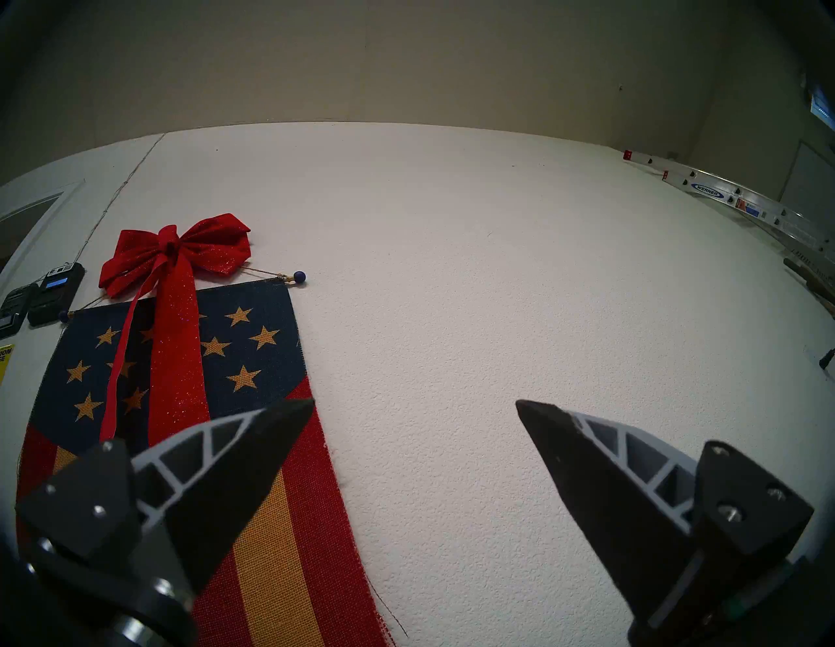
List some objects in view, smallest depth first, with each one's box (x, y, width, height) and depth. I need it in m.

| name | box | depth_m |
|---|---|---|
| american flag banner | [17, 279, 376, 368] | 0.210 |
| red bow | [99, 213, 151, 233] | 0.431 |

